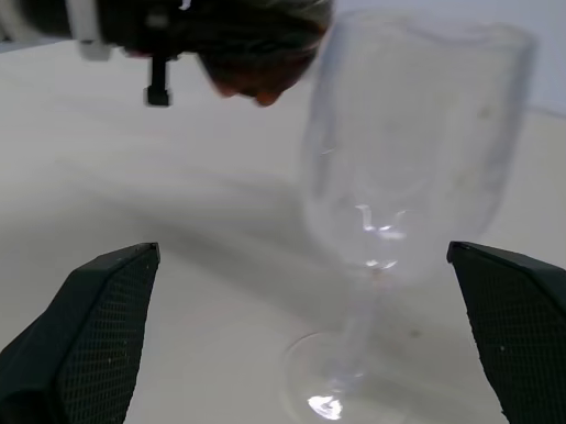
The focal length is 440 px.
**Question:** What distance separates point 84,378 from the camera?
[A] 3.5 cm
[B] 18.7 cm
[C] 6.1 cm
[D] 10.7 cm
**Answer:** [C]

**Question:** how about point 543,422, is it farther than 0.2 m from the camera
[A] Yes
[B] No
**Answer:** [B]

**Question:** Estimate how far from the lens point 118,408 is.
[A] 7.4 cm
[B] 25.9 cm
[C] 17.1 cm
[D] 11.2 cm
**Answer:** [A]

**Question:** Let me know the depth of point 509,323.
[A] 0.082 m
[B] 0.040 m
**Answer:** [A]

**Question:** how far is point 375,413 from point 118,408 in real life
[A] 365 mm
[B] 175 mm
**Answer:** [B]

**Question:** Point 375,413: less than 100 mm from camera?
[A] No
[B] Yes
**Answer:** [A]

